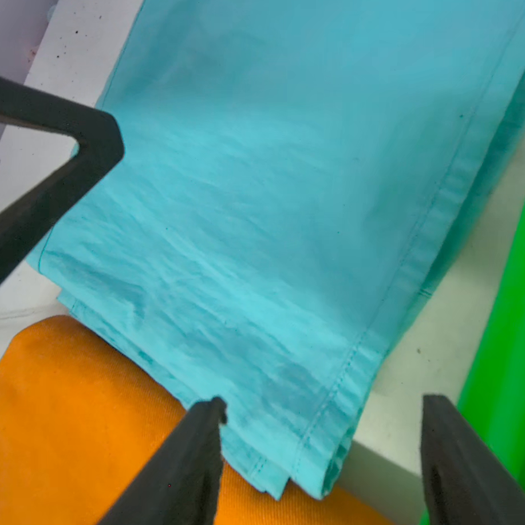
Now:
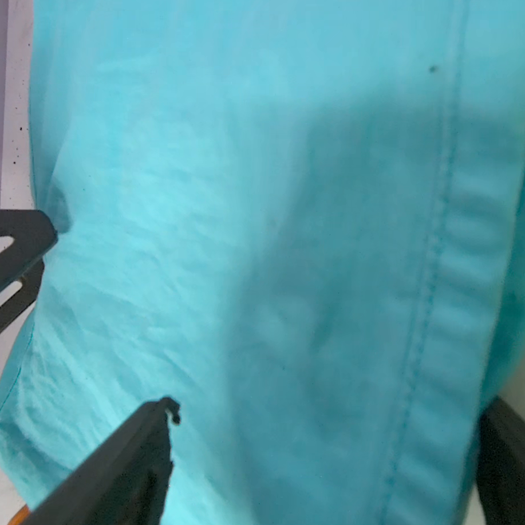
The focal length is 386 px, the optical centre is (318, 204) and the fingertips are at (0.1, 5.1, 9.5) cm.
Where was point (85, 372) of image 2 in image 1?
[164, 224]
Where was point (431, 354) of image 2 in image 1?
[425, 227]
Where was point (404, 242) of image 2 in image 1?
[425, 181]
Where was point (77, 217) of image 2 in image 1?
[172, 120]
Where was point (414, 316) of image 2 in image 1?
[420, 213]
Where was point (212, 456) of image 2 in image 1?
[284, 268]
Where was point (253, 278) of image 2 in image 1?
[331, 186]
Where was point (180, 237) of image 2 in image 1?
[274, 154]
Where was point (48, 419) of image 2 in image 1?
[112, 253]
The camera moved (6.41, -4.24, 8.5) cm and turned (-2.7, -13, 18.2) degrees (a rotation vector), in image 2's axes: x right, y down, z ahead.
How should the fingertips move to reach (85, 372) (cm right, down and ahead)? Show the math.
Match in image 1: (164, 224)
Lens distortion: small
Without the rotation = (164, 224) rotated by (2.7, 13, -18.2) degrees = (268, 236)
Shift in x = 268 − 85 = 183 px
Pixels from centre = 268 − 318 = -50 px
Depth = (focal length × move right − pixels from centre × move ahead) ÷ shift = (386 × 6.41 − (-50) × 8.5) ÷ 183 = (2474.26 − (-425)) ÷ 183 = 2899.26 ÷ 183 = 15.8 cm
Right of the camera ≈ -9.6 cm
Down from the camera ≈ 6.4 cm
Offset = (right, down, depth) − fingertips = (-9.6, 6.4, 15.8) − (0.1, 5.1, 9.5) = (-9.7, 1.3, 6.3) cm
Would closing now pinch that exact spot? no
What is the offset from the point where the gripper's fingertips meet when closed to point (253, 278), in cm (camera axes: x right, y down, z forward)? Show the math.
Match in image 1: (331, 186)
Lens distortion: small
Without the rotation = (331, 186) rotated by (2.7, 13, -18.2) degrees = (410, 150)
Shift in x = 410 − 253 = 157 px
Pixels from centre = 410 − 318 = 92 px
Depth = (focal length × move right − pixels from centre × move ahead) ÷ shift = (386 × 6.41 − 92 × 8.5) ÷ 157 = (2474.26 − 782) ÷ 157 = 1692.26 ÷ 157 = 10.8 cm
Right of the camera ≈ -1.8 cm
Down from the camera ≈ 1.9 cm
Offset = (right, down, depth) − fingertips = (-1.8, 1.9, 10.8) − (0.1, 5.1, 9.5) = (-1.9, -3.2, 1.3) cm
Would closing now pinch that exact spot? no
